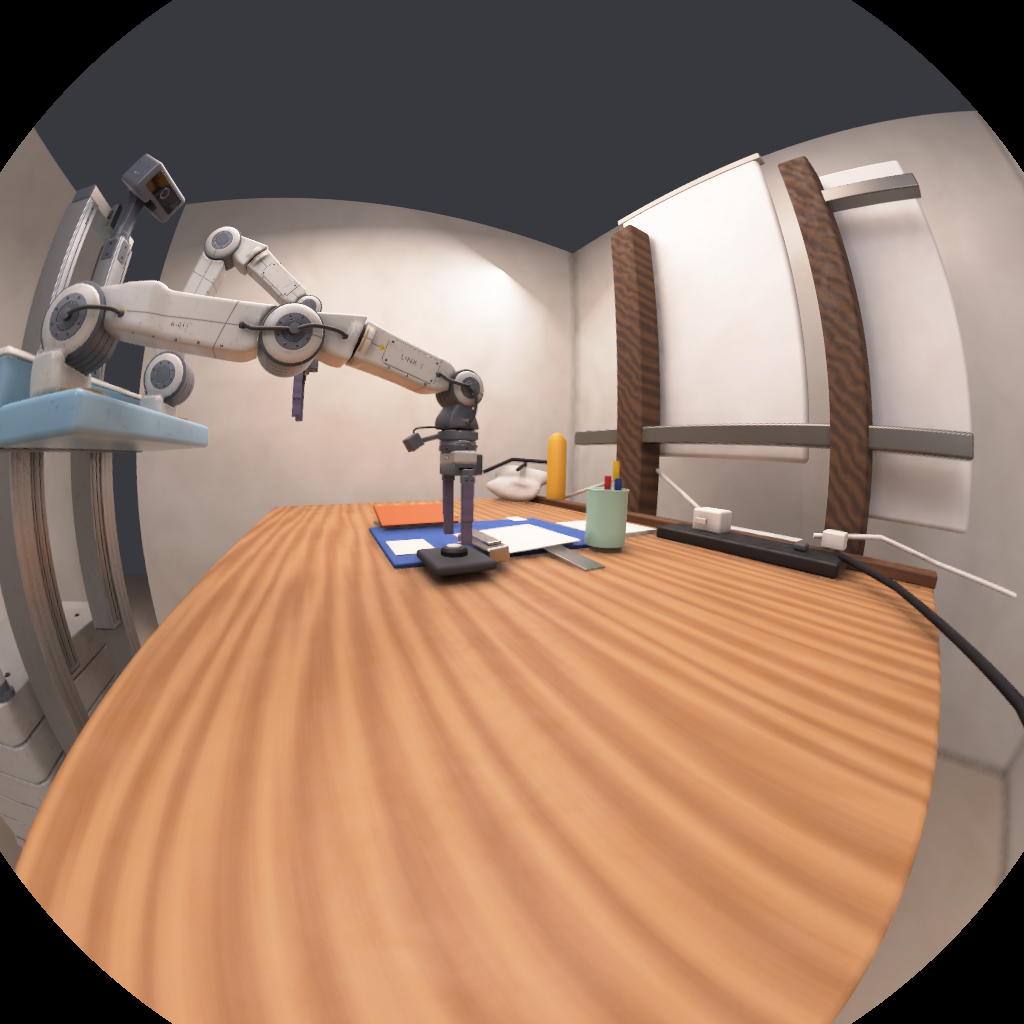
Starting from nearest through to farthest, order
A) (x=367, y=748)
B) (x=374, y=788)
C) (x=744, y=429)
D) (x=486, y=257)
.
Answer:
(x=374, y=788) → (x=367, y=748) → (x=744, y=429) → (x=486, y=257)

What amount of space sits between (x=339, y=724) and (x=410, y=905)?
0.522 feet

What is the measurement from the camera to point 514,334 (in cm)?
221.6

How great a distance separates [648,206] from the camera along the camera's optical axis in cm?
114.8

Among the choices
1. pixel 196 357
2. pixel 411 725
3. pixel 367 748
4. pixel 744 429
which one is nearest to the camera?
pixel 367 748

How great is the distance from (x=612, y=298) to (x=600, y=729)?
8.067 feet

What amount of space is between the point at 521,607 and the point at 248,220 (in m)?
2.530

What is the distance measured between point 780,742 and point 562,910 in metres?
0.203

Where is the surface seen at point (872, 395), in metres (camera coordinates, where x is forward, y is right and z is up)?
(0.617, 0.962, 0.311)

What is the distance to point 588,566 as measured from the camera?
678mm

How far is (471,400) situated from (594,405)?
1917mm

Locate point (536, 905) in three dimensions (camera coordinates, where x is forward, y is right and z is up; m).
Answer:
(0.102, 0.011, -0.183)

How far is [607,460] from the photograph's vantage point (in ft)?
7.407

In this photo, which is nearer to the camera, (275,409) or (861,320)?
(861,320)

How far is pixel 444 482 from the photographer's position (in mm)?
659

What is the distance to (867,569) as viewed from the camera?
1.525ft

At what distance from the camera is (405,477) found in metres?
2.020

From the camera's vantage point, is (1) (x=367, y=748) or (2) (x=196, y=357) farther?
(2) (x=196, y=357)

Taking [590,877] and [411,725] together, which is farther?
[411,725]

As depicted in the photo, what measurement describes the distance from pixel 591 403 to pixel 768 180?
1.801 metres

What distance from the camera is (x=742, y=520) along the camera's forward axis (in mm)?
1460

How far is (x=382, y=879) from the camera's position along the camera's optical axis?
0.109 metres

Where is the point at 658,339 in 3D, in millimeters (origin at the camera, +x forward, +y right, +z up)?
(1262, 572, 674)
